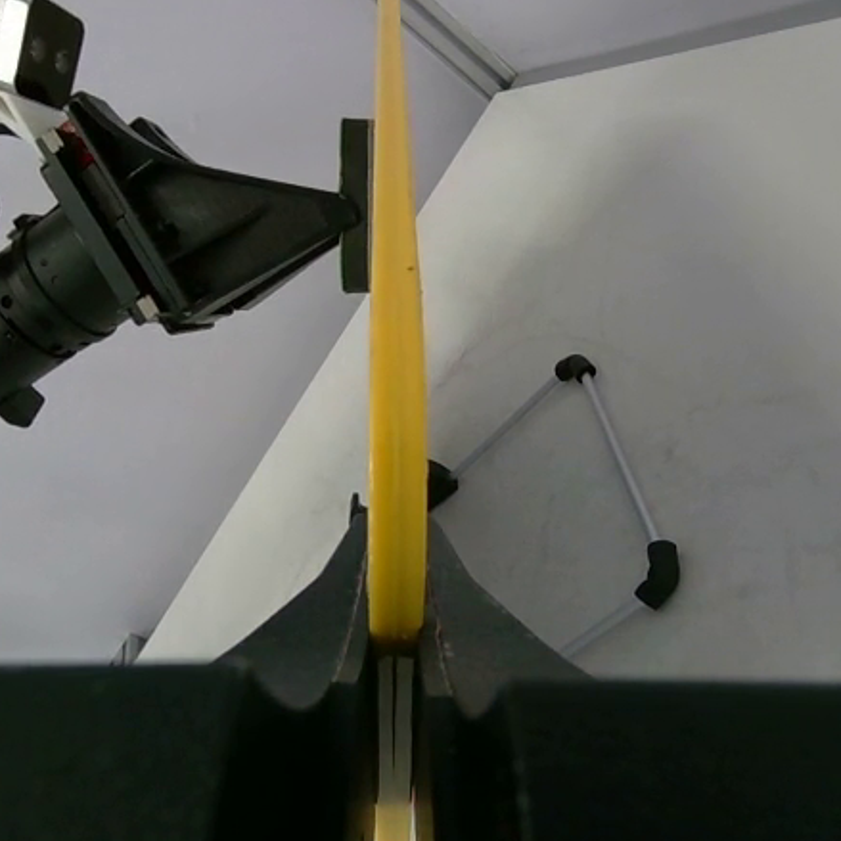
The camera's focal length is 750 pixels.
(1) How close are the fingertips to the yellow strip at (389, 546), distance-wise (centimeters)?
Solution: Around 5.6 cm
